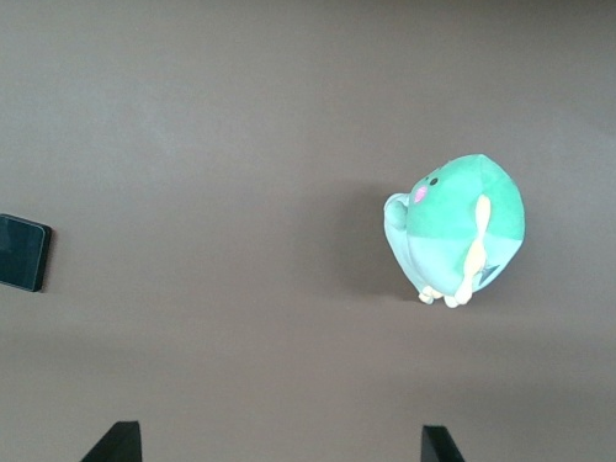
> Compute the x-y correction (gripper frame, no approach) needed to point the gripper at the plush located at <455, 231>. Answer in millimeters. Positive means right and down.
(129, -59)
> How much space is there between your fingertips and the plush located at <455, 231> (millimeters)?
283
